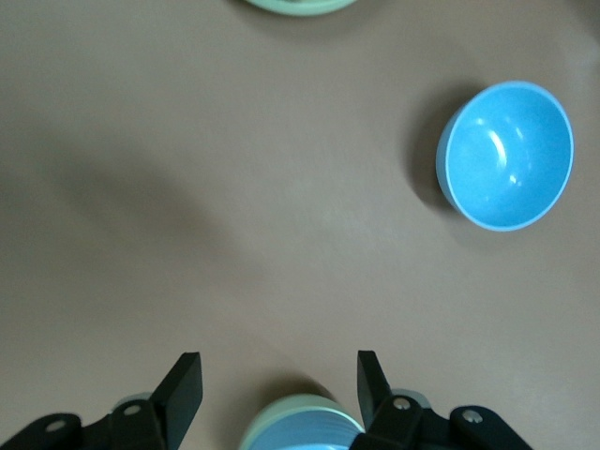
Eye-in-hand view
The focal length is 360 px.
To aim directly at the blue bowl @ (504, 149), the end effector must shift, in its own camera frame, up.
Only counting the approach direction, the blue bowl @ (504, 149) is forward of the fingertip plane by 8.5 inches.
From the hand's current position, the blue bowl @ (504, 149) is to the right.
